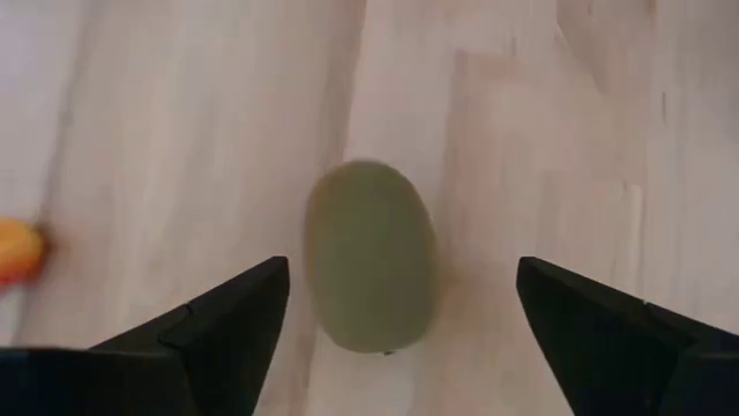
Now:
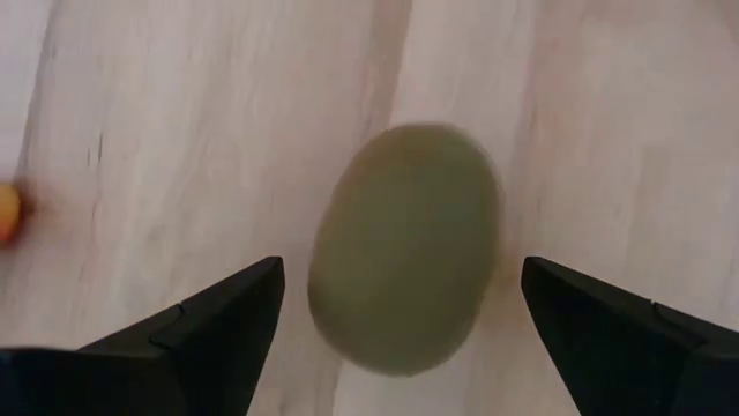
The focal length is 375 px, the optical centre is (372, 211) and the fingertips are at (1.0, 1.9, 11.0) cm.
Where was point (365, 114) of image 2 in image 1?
[321, 157]
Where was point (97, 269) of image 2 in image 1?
[106, 295]
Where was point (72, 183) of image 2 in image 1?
[84, 224]
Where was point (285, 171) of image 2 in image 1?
[260, 204]
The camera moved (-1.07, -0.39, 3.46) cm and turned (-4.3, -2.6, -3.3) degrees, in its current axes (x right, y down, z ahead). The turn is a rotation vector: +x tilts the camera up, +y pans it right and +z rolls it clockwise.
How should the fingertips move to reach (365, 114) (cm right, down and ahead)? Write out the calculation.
Same point in image 1: (321, 157)
Lens distortion: small
Without the rotation = (321, 157) rotated by (4.3, 2.6, 3.3) degrees = (342, 126)
Shift in x = 342 − 365 = -23 px
Pixels from centre = 342 − 372 = -30 px
Depth = (focal length × move right − pixels from centre × move ahead) ÷ shift = (375 × (-1.07) − (-30) × 3.46) ÷ (-23) = (-401.25 − (-103.8)) ÷ (-23) = -297.45 ÷ (-23) = 12.9 cm
Right of the camera = (x − centre x) × depth ÷ focal length = (365 − 372) × 12.9 ÷ 375 = -0.2 cm
Down from the camera = (y − centre y) × depth ÷ focal length = (114 − 211) × 12.9 ÷ 375 = -3.3 cm
From the fingertips = (right, down, depth) − fingertips = (-0.2, -3.3, 12.9) − (1.0, 1.9, 11.0) = (-1.2, -5.2, 1.9) cm
Between the fingers? no
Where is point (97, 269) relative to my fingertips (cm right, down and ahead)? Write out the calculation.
Same point in image 1: (106, 295)
Lens distortion: small
Without the rotation = (106, 295) rotated by (4.3, 2.6, 3.3) degrees = (130, 250)
Shift in x = 130 − 97 = 33 px
Pixels from centre = 130 − 372 = -242 px
Depth = (focal length × move right − pixels from centre × move ahead) ÷ shift = (375 × (-1.07) − (-242) × 3.46) ÷ 33 = (-401.25 − (-837.32)) ÷ 33 = 436.07 ÷ 33 = 13.2 cm
Right of the camera = (x − centre x) × depth ÷ focal length = (97 − 372) × 13.2 ÷ 375 = -9.7 cm
Down from the camera = (y − centre y) × depth ÷ focal length = (269 − 211) × 13.2 ÷ 375 = 2.0 cm
From the fingertips = (right, down, depth) − fingertips = (-9.7, 2.0, 13.2) − (1.0, 1.9, 11.0) = (-10.7, 0.1, 2.2) cm
Between the fingers? no
